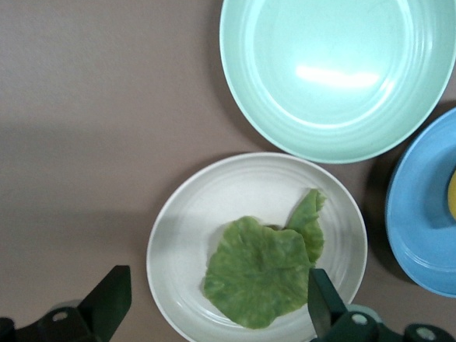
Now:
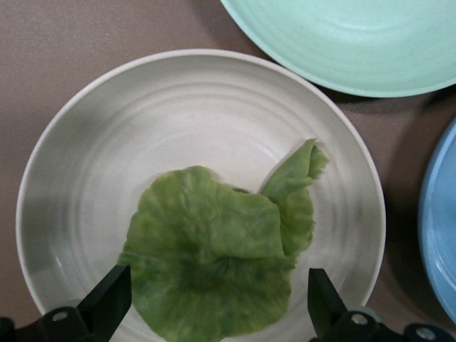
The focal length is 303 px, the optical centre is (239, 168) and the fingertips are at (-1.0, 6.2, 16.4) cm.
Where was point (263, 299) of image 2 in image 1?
[299, 289]
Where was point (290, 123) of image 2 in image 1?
[299, 180]
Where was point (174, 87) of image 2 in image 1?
[225, 172]
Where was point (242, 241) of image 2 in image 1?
[283, 259]
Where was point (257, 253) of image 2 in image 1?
[293, 264]
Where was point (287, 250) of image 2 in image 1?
[311, 259]
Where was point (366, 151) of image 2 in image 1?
[349, 194]
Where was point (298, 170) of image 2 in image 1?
[309, 209]
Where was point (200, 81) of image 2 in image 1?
[241, 166]
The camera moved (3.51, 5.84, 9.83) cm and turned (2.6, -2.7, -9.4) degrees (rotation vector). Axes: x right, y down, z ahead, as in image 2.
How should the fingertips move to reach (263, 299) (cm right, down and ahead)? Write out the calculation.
In image 1: (299, 289)
Lens distortion: small
Corrected for the turn = (299, 289) rotated by (-2.6, 2.7, 9.4) degrees = (293, 316)
Disparity in x = 293 − 263 = 30 px
Pixels from centre = 293 − 239 = 54 px
Depth = (focal length × move right − pixels from centre × move ahead) ÷ disparity = (303 × 3.51 − 54 × 9.83) ÷ 30 = (1063.53 − 530.82) ÷ 30 = 532.71 ÷ 30 = 17.8 cm
Right of the camera = (x − centre x) × depth ÷ focal length = (263 − 239) × 17.8 ÷ 303 = 1.4 cm
Down from the camera = (y − centre y) × depth ÷ focal length = (299 − 168) × 17.8 ÷ 303 = 7.7 cm
From the fingertips = (right, down, depth) − fingertips = (1.4, 7.7, 17.8) − (-1.0, 6.2, 16.4) = (2.4, 1.5, 1.4) cm
Would the fingertips close on that exact spot? maybe
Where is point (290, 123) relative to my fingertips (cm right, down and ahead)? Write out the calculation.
In image 1: (299, 180)
Lens distortion: small
Corrected for the turn = (299, 180) rotated by (-2.6, 2.7, 9.4) degrees = (310, 205)
Disparity in y = 205 − 123 = 82 px
Pixels from centre = 205 − 168 = 37 px
Depth = (focal length × move down − pixels from centre × move ahead) ÷ disparity = (303 × 5.84 − 37 × 9.83) ÷ 82 = (1769.52 − 363.71) ÷ 82 = 1405.81 ÷ 82 = 17.1 cm
Right of the camera = (x − centre x) × depth ÷ focal length = (290 − 239) × 17.1 ÷ 303 = 2.9 cm
Down from the camera = (y − centre y) × depth ÷ focal length = (123 − 168) × 17.1 ÷ 303 = -2.5 cm
From the fingertips = (right, down, depth) − fingertips = (2.9, -2.5, 17.1) − (-1.0, 6.2, 16.4) = (3.9, -8.7, 0.7) cm
Would the fingertips close on that exact spot? no
